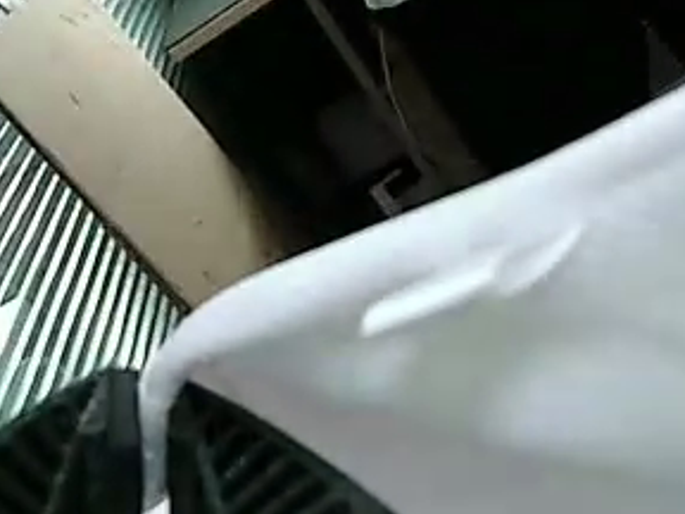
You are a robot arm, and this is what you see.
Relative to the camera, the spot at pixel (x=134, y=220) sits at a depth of 1786 mm.
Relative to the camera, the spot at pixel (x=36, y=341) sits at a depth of 1416 mm.
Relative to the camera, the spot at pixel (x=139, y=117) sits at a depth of 1866 mm.
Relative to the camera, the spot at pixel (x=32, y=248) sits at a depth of 1522 mm.
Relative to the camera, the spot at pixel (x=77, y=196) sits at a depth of 1732 mm.
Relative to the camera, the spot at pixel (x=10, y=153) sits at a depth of 1602 mm.
